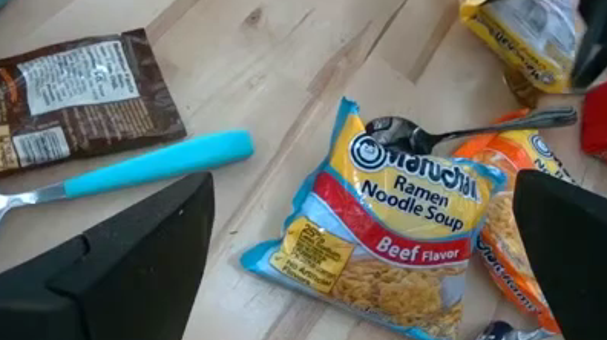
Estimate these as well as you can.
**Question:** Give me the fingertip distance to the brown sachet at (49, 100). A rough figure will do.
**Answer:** approximately 23 cm

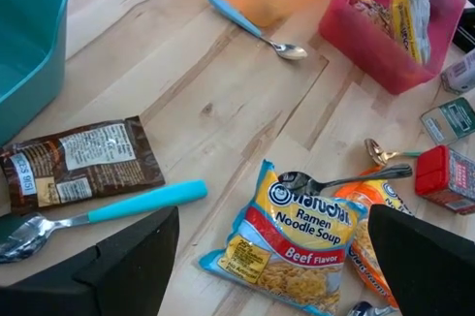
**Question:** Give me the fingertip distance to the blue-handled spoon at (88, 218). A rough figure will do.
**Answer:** approximately 21 cm

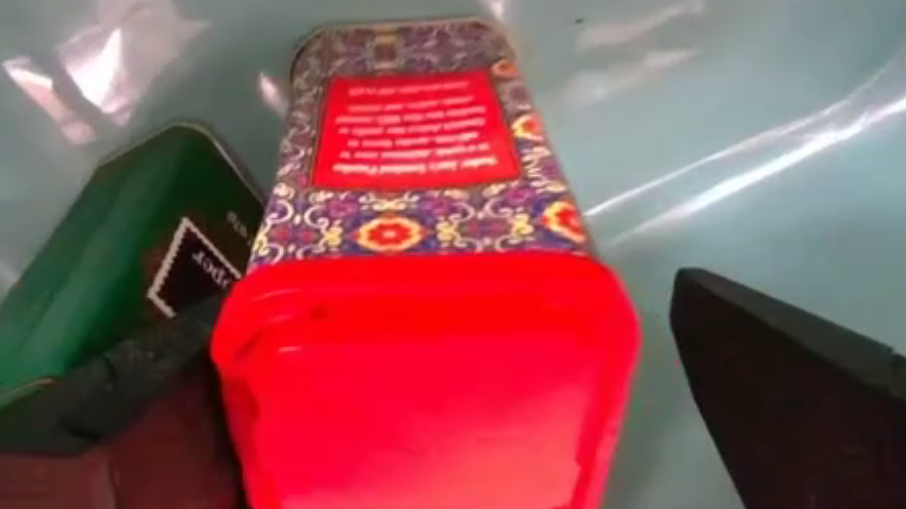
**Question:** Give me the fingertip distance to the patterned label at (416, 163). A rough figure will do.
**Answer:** approximately 3 cm

